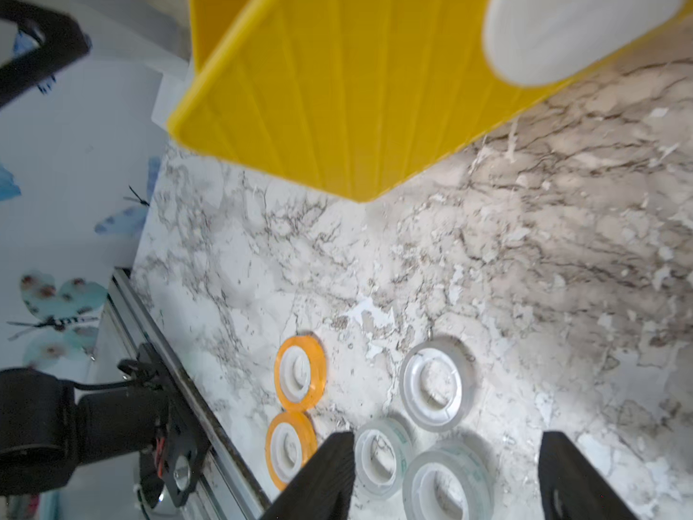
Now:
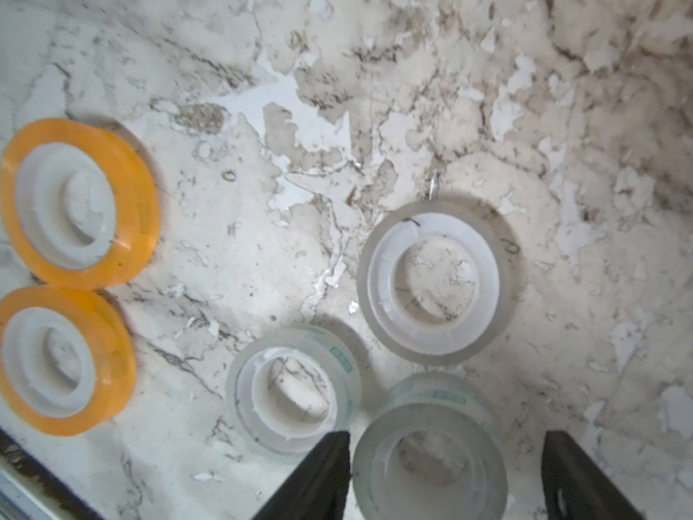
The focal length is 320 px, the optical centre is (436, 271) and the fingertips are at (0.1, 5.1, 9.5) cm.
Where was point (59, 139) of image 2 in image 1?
[293, 344]
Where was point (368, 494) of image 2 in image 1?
[411, 513]
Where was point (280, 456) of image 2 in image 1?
[375, 495]
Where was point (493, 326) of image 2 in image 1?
[464, 404]
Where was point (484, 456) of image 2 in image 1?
[466, 487]
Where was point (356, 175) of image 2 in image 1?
[398, 335]
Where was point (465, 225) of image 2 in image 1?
[440, 351]
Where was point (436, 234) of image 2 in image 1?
[431, 358]
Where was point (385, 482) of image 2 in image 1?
[420, 506]
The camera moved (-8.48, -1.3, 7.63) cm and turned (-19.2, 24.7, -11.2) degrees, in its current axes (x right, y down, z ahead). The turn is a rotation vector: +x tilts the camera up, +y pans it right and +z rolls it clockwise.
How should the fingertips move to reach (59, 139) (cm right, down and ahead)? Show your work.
In image 1: (293, 344)
Lens distortion: small, but non-square pixels can throw off triangulation
Depth by eye ≈ 10.3 cm
Right of the camera ≈ -12.2 cm
Down from the camera ≈ -4.0 cm
From the fingertips = (right, down, depth) − fingertips = (-12.2, -4.0, 10.3) − (0.1, 5.1, 9.5) = (-12.3, -9.1, 0.8) cm
Between the fingers? no
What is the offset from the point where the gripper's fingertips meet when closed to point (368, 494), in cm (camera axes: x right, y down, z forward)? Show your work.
In image 1: (411, 513)
Lens distortion: small
Corrected for the turn = (411, 513) rotated by (19.2, -24.7, 11.2) degrees = (238, 375)
Disparity in x = 238 − 368 = -130 px
Pixels from centre = 238 − 436 = -198 px
Depth = (focal length × move right − pixels from centre × move ahead) / disparity = (320 × (-8.48) − (-198) × 7.63) / (-130) = (-2713.6 − (-1510.74)) / (-130) = -1202.86 / (-130) = 9.3 cm
Right of the camera ≈ -2.0 cm
Down from the camera ≈ 6.0 cm
From the fingertips = (right, down, depth) − fingertips = (-2.0, 6.0, 9.3) − (0.1, 5.1, 9.5) = (-2.1, 0.9, -0.2) cm
Between the fingers? maybe
